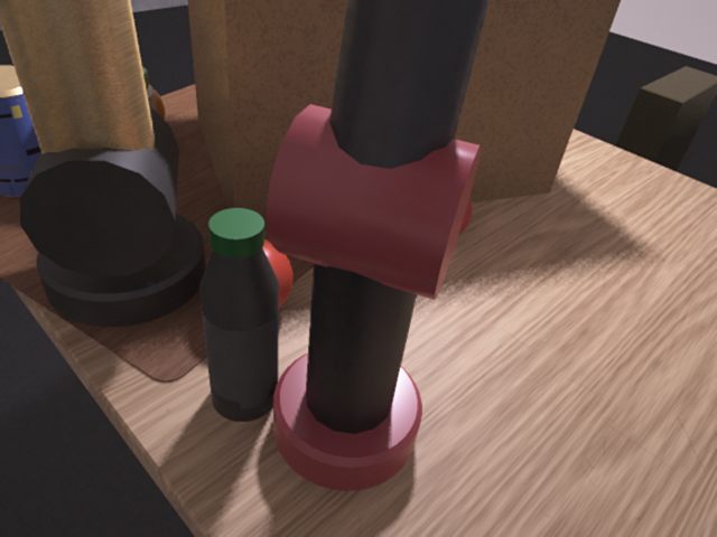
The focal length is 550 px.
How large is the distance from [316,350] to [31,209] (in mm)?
217

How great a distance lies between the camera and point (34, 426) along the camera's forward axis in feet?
4.040

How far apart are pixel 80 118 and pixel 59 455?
1076 millimetres

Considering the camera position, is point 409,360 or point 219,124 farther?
point 219,124

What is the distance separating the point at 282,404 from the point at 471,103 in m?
0.357

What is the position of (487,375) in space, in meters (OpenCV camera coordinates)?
(0.102, 0.085, 0.437)

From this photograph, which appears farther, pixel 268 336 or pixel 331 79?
pixel 331 79

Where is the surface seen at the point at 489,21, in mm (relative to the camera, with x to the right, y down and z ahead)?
(118, -224, 501)

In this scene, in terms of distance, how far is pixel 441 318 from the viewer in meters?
0.483

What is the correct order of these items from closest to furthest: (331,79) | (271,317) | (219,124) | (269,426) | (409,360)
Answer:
(271,317)
(269,426)
(409,360)
(331,79)
(219,124)

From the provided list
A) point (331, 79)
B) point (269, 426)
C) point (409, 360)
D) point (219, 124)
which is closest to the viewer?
point (269, 426)

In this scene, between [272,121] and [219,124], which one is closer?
[272,121]

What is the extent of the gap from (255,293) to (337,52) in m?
0.253

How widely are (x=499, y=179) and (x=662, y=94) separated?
1785 mm

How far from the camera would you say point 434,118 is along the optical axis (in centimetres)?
22.7

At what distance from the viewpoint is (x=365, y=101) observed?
224 millimetres

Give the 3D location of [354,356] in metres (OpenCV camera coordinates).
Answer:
(-0.002, 0.047, 0.298)

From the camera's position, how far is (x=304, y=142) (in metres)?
0.241

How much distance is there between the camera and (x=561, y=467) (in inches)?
14.93

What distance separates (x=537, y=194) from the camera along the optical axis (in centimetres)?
66.6

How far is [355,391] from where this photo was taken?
0.317 metres

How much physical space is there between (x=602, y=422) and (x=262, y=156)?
35.9 centimetres

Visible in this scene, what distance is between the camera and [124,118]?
0.367m
